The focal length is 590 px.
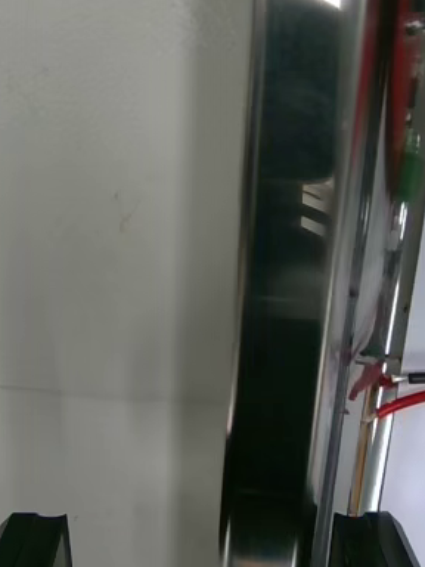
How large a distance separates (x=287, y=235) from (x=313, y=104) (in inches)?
0.58

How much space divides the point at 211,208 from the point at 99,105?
1.01 inches

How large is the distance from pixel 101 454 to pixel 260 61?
0.289 ft

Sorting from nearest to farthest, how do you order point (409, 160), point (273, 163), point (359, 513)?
point (273, 163) < point (409, 160) < point (359, 513)

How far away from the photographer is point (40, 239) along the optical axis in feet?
0.342

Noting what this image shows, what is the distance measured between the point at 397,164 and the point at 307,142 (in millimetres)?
35

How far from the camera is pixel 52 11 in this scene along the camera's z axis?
0.090 meters

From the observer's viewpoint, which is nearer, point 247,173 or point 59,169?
point 247,173

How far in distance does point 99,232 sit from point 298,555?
60mm

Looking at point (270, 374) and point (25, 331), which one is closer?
point (270, 374)

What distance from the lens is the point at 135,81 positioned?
9.3 centimetres

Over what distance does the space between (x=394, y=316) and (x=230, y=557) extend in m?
0.048

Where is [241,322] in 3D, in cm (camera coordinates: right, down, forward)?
(0.3, 0.5, 7.1)

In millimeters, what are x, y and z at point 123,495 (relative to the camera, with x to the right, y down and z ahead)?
(-19, 44, 124)

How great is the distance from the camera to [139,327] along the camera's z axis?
109 millimetres

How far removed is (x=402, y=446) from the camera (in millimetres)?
113

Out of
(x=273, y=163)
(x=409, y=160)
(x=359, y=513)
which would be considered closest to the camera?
(x=273, y=163)

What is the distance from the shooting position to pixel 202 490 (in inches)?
4.77

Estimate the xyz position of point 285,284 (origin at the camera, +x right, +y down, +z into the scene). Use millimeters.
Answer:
(9, 0, 69)

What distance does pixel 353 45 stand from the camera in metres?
0.059

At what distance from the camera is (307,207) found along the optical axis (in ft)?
0.213

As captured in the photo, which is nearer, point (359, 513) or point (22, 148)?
point (22, 148)

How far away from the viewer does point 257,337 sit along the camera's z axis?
0.071 metres
